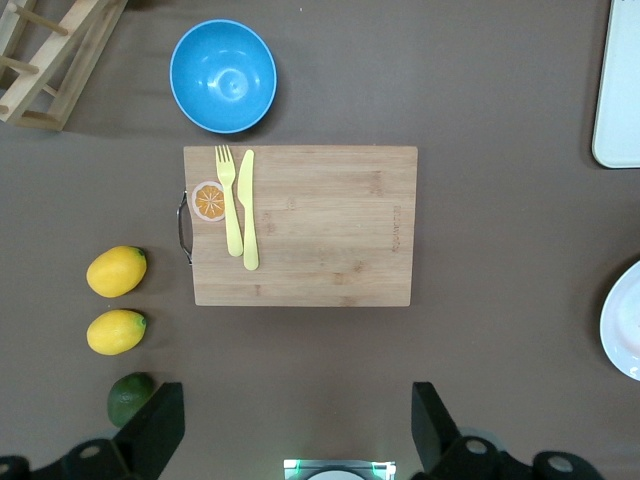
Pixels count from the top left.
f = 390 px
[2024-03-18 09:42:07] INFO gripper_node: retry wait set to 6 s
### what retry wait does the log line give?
6 s

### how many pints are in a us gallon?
8 pints

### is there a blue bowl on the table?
yes, there is

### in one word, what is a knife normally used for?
cutting

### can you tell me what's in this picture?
a grey table seen from above with a wooden board holding a yellow fork and knife, plus a blue bowl, some fruit and parts of a black robot gripper.

### Are the gripper fingertips closer than 20 cm to the yellow fork seen at (228, 205)? True or false?
False

### What's the left-right separation from the fingertips to the wooden cutting board seen at (320, 230) (cm)?
Centering the tool tip on the wooden cutting board seen at (320, 230) calls for a sideways translation of 0.6 cm right.

### Would the wooden cutting board seen at (320, 230) remain out ahead of the end effector after it moves 20 cm forward? True or false?
True

